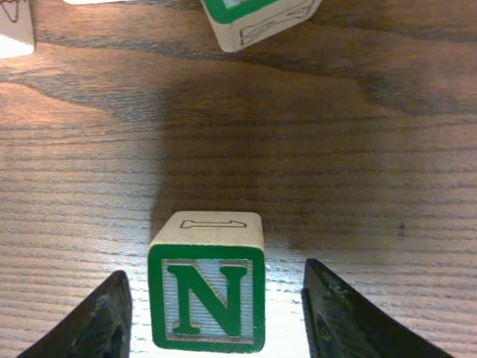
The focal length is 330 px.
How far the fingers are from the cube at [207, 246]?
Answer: Close to 2.2 centimetres.
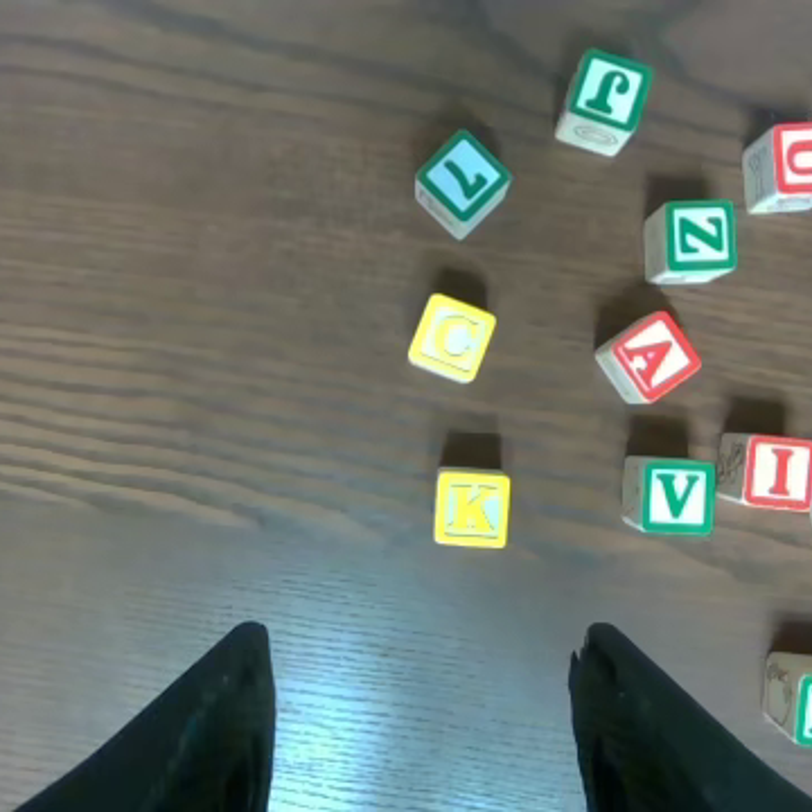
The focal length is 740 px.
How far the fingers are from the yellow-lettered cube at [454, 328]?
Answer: Close to 22.3 centimetres.
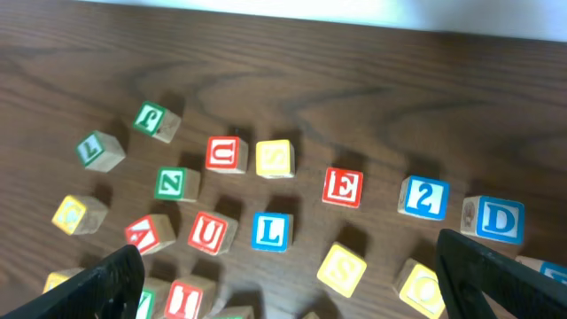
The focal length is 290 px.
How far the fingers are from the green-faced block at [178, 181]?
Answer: Close to 19.8 centimetres.
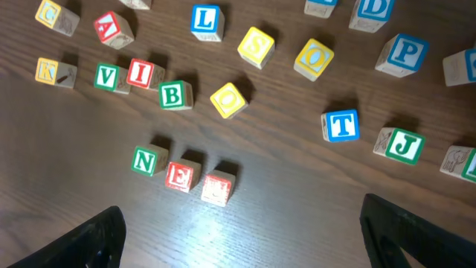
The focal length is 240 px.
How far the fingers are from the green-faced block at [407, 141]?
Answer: Close to 21.9 centimetres.
